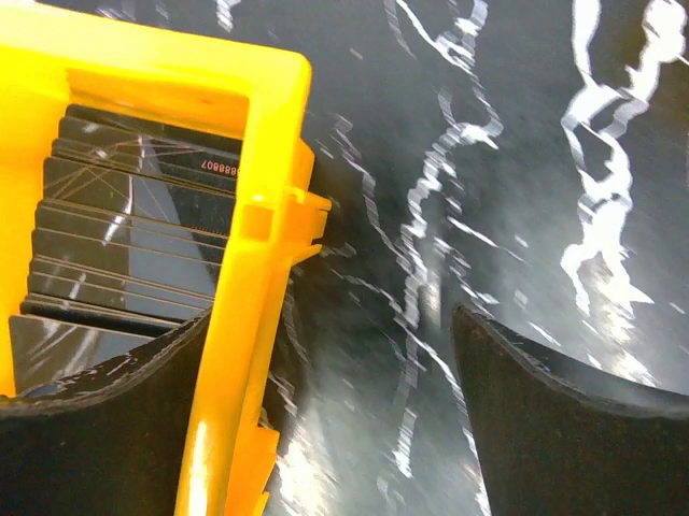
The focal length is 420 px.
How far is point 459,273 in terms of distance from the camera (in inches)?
6.30

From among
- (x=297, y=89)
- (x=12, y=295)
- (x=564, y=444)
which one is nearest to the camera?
(x=564, y=444)

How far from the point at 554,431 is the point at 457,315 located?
0.068 meters

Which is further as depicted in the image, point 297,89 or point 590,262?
point 590,262

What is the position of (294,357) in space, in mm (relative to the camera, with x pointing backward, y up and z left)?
(-168, -38, 22)

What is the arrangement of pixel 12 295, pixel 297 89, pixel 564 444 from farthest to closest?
pixel 12 295, pixel 297 89, pixel 564 444

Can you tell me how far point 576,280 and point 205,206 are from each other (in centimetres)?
13.9

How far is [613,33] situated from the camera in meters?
0.149

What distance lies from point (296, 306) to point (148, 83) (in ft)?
0.302

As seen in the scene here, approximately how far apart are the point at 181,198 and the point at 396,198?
7.8 centimetres

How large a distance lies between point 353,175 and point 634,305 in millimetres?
116

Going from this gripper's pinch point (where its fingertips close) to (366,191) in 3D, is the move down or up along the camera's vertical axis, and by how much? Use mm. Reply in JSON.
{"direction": "up", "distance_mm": 46}

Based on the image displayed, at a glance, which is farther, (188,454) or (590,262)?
(590,262)

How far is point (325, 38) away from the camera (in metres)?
0.156

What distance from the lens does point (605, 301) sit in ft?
0.515

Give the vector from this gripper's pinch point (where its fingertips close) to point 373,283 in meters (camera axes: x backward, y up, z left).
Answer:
(-0.014, 0.011, -0.011)

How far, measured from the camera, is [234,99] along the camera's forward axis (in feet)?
0.342

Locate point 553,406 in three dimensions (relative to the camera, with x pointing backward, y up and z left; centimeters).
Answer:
(-7.6, -2.6, -3.7)

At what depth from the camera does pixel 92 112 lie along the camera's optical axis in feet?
0.479

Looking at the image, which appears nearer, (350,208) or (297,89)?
(297,89)

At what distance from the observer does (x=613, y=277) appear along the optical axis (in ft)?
0.512

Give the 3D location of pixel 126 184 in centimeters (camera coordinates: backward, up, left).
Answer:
(-14.9, 2.8, 7.9)

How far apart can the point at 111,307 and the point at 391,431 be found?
0.117 m

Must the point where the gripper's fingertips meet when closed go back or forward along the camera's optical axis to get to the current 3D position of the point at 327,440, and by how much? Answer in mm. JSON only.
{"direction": "forward", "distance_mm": 20}

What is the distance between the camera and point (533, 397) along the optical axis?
85 mm

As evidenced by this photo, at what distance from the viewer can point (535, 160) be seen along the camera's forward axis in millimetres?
154

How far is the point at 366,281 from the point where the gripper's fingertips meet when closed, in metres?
0.020
